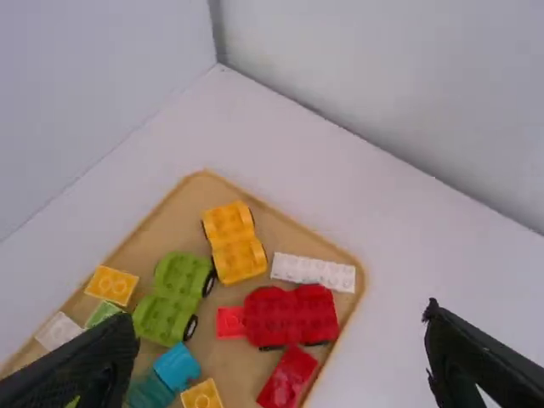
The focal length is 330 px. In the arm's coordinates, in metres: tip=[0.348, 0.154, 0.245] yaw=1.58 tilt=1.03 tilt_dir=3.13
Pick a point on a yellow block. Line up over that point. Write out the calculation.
Yellow block: pixel (110, 284)
Going straight down, the gripper lands at: (269, 390)
Gap right in the picture: about -0.171 m
Gap up in the picture: about 0.099 m
Picture right, in the arm's axes = (cos(yaw), sin(yaw)) = (cos(1.58), sin(1.58)) = (-0.009, 1.000)
Picture up, in the arm's axes = (-sin(yaw), cos(yaw)) = (-1.000, -0.009)
Move = gap right * picture right + gap up * picture up = -0.171 * (-0.009, 1.000) + 0.099 * (-1.000, -0.009) = (-0.097, -0.172) m
New position = tip + move = (0.348, 0.154) + (-0.097, -0.172) = (0.251, -0.018) m
Distance to move = sqrt((-0.097)^2 + (-0.172)^2) = 0.197 m
Lined up before moving (within 0.02 m)? 0.197 >= 0.02, so no
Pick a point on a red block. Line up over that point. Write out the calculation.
Red block: pixel (287, 376)
Going straight down, the gripper lands at: (269, 390)
Gap right in the picture: about 0.016 m
Gap up in the picture: about 0.012 m
Picture right, in the arm's axes = (cos(yaw), sin(yaw)) = (cos(1.58), sin(1.58)) = (-0.009, 1.000)
Picture up, in the arm's axes = (-sin(yaw), cos(yaw)) = (-1.000, -0.009)
Move = gap right * picture right + gap up * picture up = 0.016 * (-0.009, 1.000) + 0.012 * (-1.000, -0.009) = (-0.012, 0.016) m
New position = tip + move = (0.348, 0.154) + (-0.012, 0.016) = (0.336, 0.170) m
Distance to move = sqrt((-0.012)^2 + 0.016^2) = 0.02000 m
Lined up before moving (within 0.02 m)? 0.02000 >= 0.02, so no
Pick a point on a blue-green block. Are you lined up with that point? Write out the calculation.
Blue-green block: pixel (177, 366)
Going straight down, the gripper lands at: (269, 390)
Gap right in the picture: about -0.088 m
Gap up in the picture: about 0.019 m
Picture right, in the arm's axes = (cos(yaw), sin(yaw)) = (cos(1.58), sin(1.58)) = (-0.009, 1.000)
Picture up, in the arm's axes = (-sin(yaw), cos(yaw)) = (-1.000, -0.009)
Move = gap right * picture right + gap up * picture up = -0.088 * (-0.009, 1.000) + 0.019 * (-1.000, -0.009) = (-0.018, -0.088) m
New position = tip + move = (0.348, 0.154) + (-0.018, -0.088) = (0.330, 0.066) m
Distance to move = sqrt((-0.018)^2 + (-0.088)^2) = 0.090 m
Lined up (within 0.02 m)? 0.090 >= 0.02, so no
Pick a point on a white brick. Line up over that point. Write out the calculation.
White brick: pixel (314, 272)
Going straight down, the gripper lands at: (269, 390)
Gap right in the picture: about 0.048 m
Gap up in the picture: about 0.122 m
Picture right, in the arm's axes = (cos(yaw), sin(yaw)) = (cos(1.58), sin(1.58)) = (-0.009, 1.000)
Picture up, in the arm's axes = (-sin(yaw), cos(yaw)) = (-1.000, -0.009)
Move = gap right * picture right + gap up * picture up = 0.048 * (-0.009, 1.000) + 0.122 * (-1.000, -0.009) = (-0.122, 0.047) m
New position = tip + move = (0.348, 0.154) + (-0.122, 0.047) = (0.226, 0.201) m
Distance to move = sqrt((-0.122)^2 + 0.047^2) = 0.131 m
Lined up before moving (within 0.02 m)? 0.131 >= 0.02, so no
